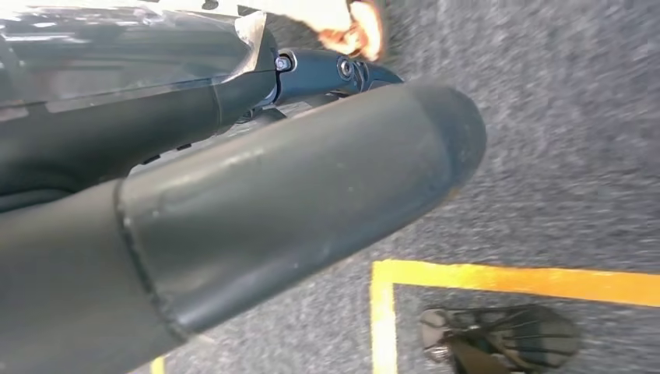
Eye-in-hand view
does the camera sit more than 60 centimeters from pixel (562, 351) No
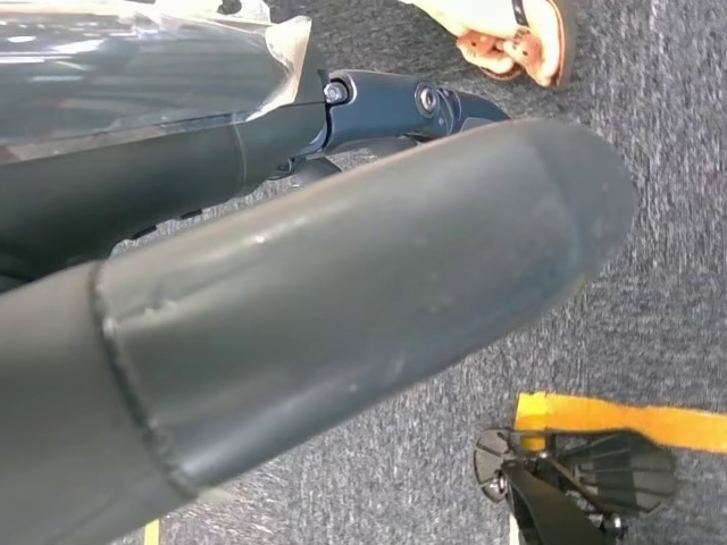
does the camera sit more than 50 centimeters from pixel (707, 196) No
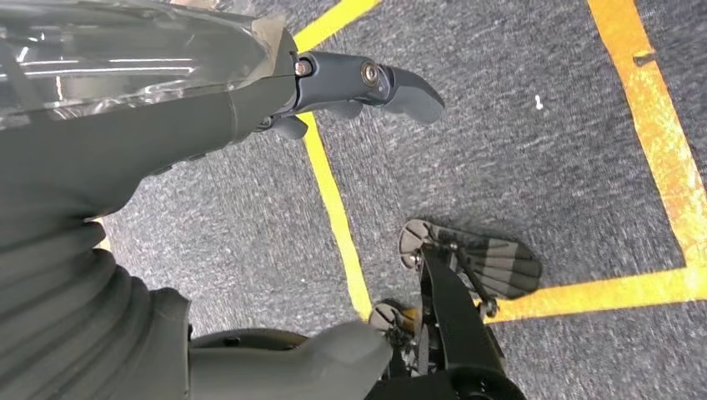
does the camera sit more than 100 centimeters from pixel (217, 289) No
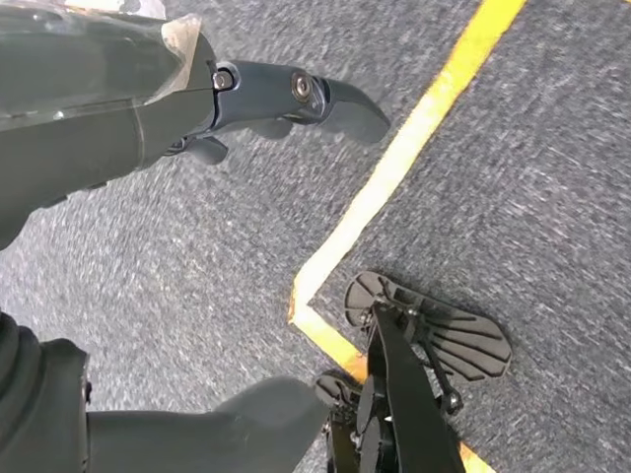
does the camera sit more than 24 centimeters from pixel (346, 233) Yes
